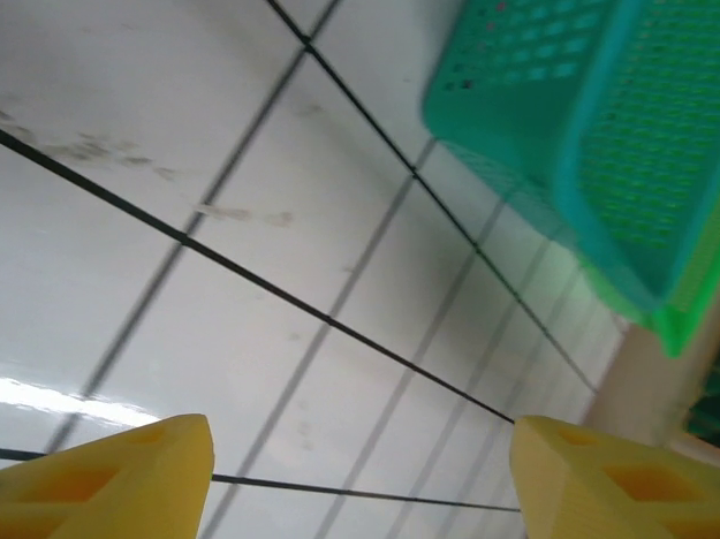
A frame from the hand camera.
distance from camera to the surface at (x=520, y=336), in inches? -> 17.4 inches.
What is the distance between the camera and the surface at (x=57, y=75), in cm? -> 14.2 centimeters.
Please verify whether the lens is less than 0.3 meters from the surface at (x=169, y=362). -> Yes.
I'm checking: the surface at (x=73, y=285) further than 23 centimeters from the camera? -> No.
